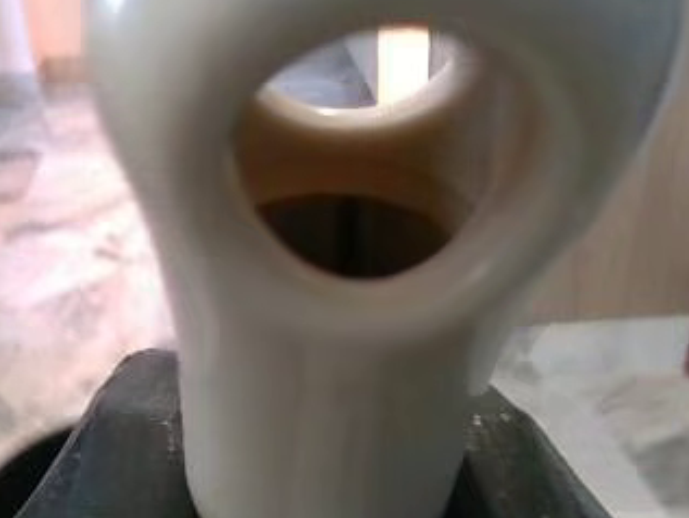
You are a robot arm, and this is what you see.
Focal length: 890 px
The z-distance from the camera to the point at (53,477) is 70 millimetres.
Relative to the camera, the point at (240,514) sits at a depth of 63 millimetres.
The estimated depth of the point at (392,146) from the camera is 66 millimetres.
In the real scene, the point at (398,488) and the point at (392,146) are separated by 24 millimetres, point to point.
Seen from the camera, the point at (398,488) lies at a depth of 62 millimetres.
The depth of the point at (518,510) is 71 millimetres.
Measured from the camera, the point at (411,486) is 63 millimetres away.
